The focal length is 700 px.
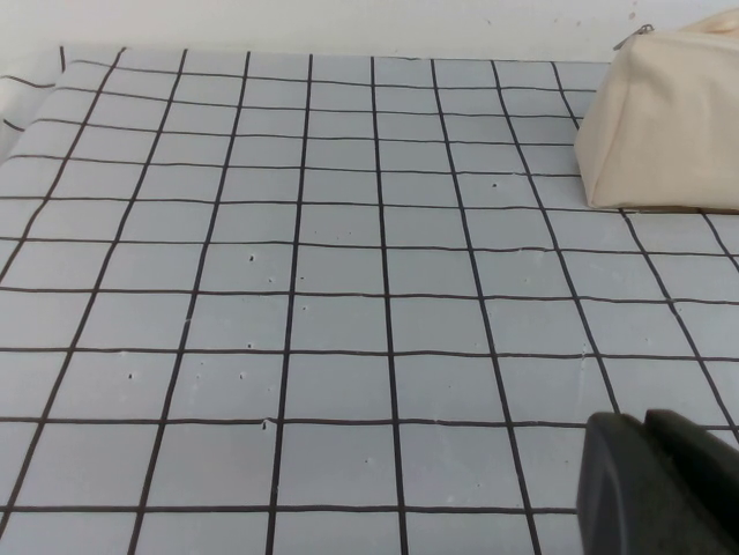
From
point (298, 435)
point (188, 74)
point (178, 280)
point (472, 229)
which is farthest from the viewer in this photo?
point (188, 74)

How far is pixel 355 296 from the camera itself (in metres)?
0.448

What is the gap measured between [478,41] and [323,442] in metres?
0.505

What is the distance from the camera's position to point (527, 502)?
0.343 metres

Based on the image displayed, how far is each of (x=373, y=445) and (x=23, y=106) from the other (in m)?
0.495

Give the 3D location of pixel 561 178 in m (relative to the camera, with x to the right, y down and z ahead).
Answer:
(0.159, -0.087, 0.565)

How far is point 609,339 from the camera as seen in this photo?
1.409ft

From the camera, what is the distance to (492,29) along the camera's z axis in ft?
2.329

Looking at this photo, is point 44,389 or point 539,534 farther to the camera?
point 44,389

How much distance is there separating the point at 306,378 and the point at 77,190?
0.834 feet

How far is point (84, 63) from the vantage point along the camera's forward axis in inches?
27.11

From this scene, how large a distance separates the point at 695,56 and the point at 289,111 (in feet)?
1.097

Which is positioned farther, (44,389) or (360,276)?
(360,276)

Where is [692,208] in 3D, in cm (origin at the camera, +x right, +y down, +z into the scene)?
(25.3, -6.1, 54.5)

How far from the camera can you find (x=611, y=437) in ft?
0.330

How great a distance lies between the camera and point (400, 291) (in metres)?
0.454

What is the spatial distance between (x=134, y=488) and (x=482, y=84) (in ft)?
1.677

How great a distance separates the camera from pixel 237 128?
0.606 m

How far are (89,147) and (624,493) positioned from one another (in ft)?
1.850

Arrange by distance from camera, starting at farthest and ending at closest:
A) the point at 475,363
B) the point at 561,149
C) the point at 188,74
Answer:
the point at 188,74 > the point at 561,149 > the point at 475,363

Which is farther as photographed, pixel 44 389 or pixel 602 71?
pixel 602 71

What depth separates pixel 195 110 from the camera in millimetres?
624

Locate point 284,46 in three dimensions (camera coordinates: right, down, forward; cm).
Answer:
(-8.2, -24.5, 71.6)
